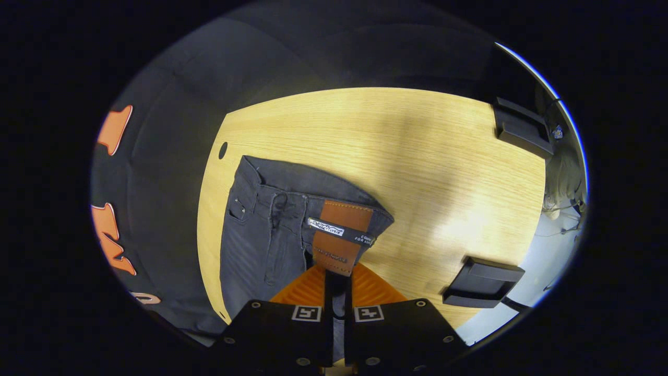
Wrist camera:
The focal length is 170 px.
**Question:** Which lies at a shorter distance from the camera: the bare wooden table at (417, 156) or the spot at pixel (372, 119)?
**Answer:** the bare wooden table at (417, 156)

**Question:** depth from camera for the spot at pixel (431, 284)
Roughly is fine.
**Answer:** The depth is 13 cm.

**Question:** When you look at this photo, can you tell me which of the two, the spot at pixel (229, 231) or the spot at pixel (415, 226), is positioned farther away from the camera that took it?
**Answer:** It would be the spot at pixel (229, 231).

**Question:** Work out how far the spot at pixel (386, 298) is from the camera's viewpoint. Roughly is fine.
**Answer:** I'd say 8 cm.

**Question:** Can you measure the spot at pixel (386, 298) to the bare wooden table at (417, 156)? Roughly is fine.
**Answer:** My estimate is 15 cm.

**Question:** How far do you reckon the spot at pixel (288, 124) is from the spot at pixel (431, 284)? Roughly is fine.
**Answer:** That's roughly 33 cm.

